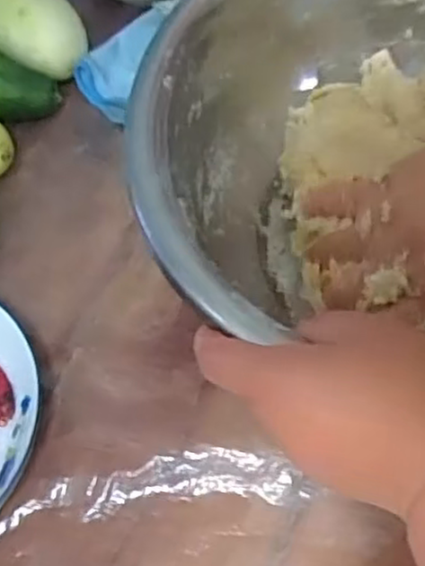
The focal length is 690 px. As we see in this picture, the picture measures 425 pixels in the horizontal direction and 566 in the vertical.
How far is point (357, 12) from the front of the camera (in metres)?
0.475

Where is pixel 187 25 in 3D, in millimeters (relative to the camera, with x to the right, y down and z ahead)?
(-15, -140, 400)

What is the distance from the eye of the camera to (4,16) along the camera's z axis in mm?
502

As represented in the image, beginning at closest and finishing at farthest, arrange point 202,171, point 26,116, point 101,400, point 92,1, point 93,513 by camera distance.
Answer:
point 93,513, point 101,400, point 202,171, point 26,116, point 92,1

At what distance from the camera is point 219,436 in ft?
1.276

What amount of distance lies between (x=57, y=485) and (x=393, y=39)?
1.188ft

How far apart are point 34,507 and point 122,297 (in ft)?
0.476

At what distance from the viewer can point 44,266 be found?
458mm

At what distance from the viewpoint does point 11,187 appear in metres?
0.491

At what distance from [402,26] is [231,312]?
10.70 inches

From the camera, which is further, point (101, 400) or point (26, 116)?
point (26, 116)

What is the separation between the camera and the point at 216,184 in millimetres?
458

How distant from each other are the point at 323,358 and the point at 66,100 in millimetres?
337

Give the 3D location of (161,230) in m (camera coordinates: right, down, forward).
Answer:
(-0.025, -0.024, 0.339)

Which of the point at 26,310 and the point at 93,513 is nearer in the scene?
the point at 93,513

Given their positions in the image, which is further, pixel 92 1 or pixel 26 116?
pixel 92 1

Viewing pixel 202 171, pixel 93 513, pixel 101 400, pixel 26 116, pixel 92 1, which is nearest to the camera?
pixel 93 513

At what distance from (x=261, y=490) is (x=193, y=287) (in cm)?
12.8

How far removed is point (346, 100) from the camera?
1.442 feet

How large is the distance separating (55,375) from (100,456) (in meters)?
0.061

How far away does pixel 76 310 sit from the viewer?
43.9 centimetres

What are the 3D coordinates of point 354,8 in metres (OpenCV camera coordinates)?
(0.089, -0.173, 0.473)

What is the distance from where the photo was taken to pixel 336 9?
469 millimetres
